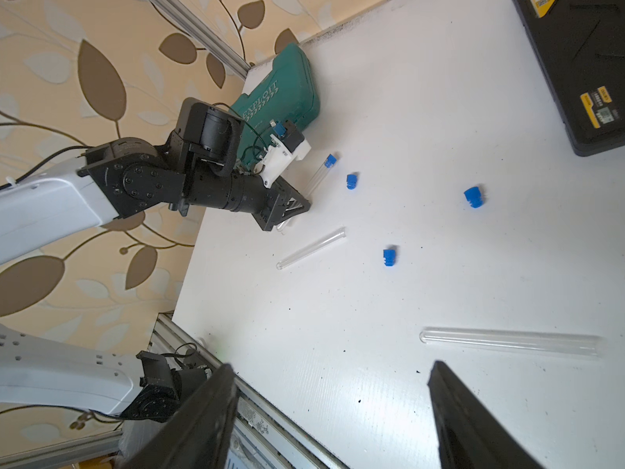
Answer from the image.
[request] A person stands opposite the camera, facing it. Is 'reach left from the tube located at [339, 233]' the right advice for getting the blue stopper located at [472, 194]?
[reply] yes
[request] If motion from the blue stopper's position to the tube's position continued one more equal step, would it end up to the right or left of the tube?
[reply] left
